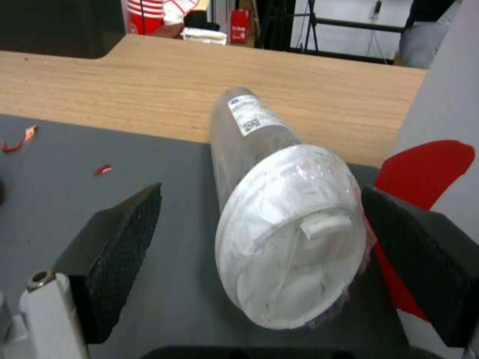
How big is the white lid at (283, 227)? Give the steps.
Physical size ≈ 8.0 cm
Edge pixels: (239, 184), (345, 288)
Size in pixels = sqrt((345 - 239)^2 + (288 - 184)^2) = 148 px
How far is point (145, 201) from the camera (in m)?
0.103
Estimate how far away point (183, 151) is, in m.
0.261
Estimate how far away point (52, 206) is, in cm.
20.8
